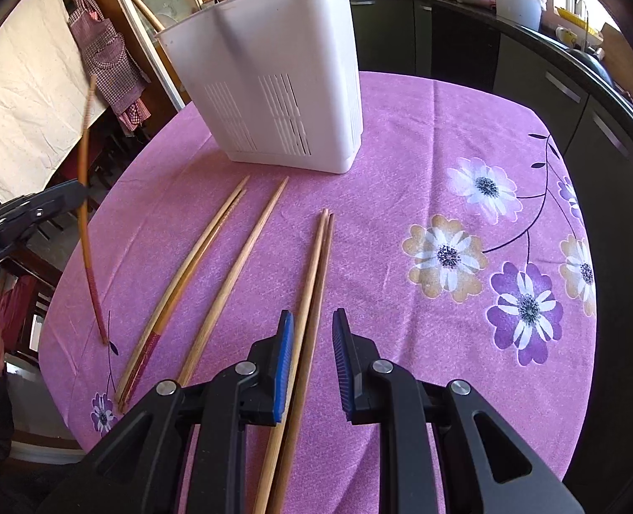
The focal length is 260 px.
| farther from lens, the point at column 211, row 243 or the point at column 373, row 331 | The point at column 211, row 243 |
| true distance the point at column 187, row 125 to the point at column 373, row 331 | 38.4 centimetres |
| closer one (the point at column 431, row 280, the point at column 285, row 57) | The point at column 285, row 57 |
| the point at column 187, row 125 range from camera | 32.5 centimetres |
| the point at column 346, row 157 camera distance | 19.2 centimetres |
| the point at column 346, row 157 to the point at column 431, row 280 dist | 11.3 centimetres |
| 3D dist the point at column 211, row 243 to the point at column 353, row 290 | 12.0 centimetres |
